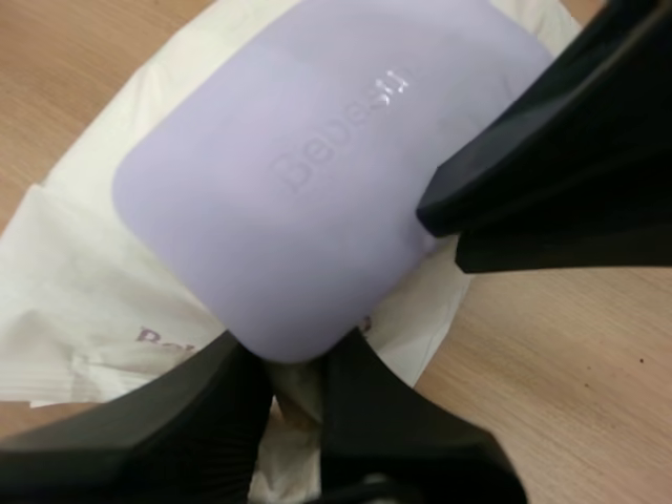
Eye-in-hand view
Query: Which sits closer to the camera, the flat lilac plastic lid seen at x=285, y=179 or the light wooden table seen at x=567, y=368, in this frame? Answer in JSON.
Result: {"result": "flat lilac plastic lid"}
